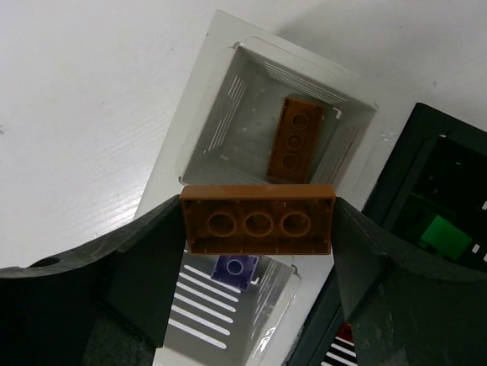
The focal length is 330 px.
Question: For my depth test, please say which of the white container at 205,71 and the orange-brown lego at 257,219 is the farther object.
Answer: the white container

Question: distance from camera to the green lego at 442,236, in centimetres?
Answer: 21.6 centimetres

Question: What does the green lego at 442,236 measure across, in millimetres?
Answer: 19 millimetres

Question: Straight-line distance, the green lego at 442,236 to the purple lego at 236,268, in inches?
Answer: 6.1 inches

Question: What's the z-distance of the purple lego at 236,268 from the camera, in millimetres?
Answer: 265 millimetres

